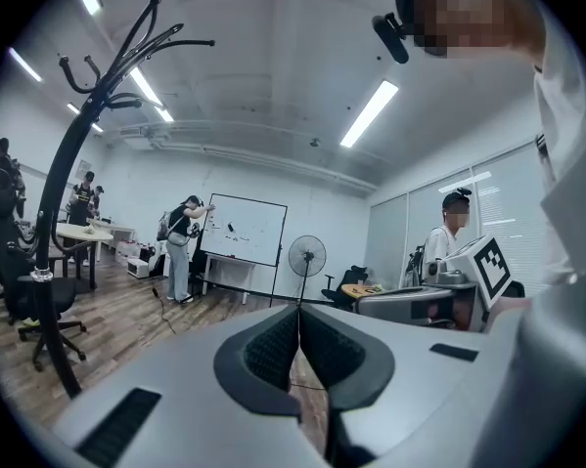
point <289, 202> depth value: 3.17 m
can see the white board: Yes
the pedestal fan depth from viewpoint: 2.80 m
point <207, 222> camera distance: 2.02 m
